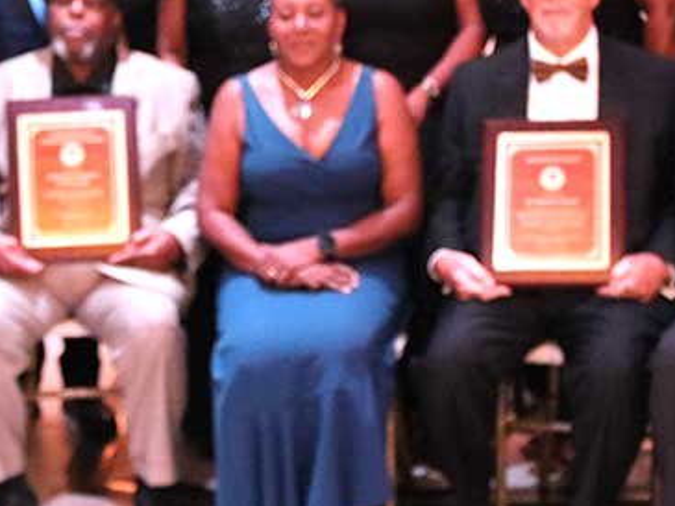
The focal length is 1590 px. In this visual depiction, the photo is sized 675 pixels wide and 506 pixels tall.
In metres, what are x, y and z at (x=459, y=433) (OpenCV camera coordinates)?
(0.26, 0.38, 3.42)

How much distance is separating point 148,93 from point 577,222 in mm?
1097

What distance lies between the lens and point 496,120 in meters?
3.45

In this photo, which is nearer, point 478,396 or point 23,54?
point 478,396

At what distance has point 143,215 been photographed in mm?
3794

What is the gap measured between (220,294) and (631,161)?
968 millimetres

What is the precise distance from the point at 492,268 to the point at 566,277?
0.16 metres

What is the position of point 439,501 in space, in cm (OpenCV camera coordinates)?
(25, 60, 390)

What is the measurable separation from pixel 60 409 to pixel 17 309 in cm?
108

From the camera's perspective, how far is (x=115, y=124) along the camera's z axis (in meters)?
3.68

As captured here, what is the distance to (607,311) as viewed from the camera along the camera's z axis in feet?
11.1

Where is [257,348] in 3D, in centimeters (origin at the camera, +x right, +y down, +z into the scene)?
(-17, 20, 335)

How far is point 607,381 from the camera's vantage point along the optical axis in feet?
10.8

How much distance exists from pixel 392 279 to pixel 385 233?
0.11 m

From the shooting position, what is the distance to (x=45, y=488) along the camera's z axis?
4.08 meters

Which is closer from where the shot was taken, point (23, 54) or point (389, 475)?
point (389, 475)

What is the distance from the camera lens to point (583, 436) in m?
3.34

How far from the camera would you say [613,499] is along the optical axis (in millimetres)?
3372

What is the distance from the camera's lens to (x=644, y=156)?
11.4 feet

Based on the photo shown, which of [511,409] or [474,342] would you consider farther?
[511,409]

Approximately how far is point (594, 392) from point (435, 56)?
1.06 m
